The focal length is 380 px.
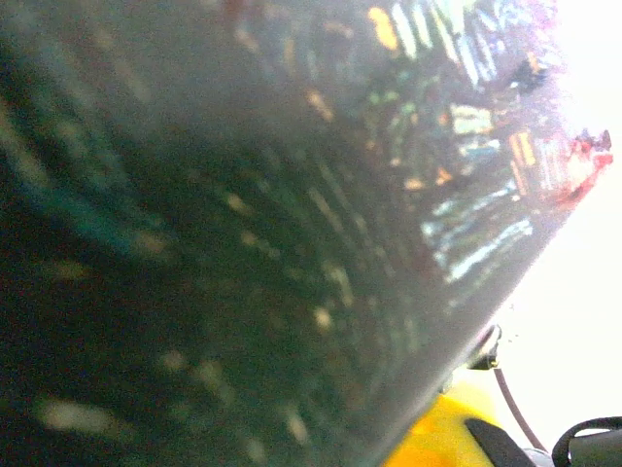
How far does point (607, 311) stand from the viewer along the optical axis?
19.19 inches

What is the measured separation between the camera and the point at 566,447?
0.653 ft

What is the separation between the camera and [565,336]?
1.675 ft

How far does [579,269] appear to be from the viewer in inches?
19.76

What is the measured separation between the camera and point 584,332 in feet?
1.64
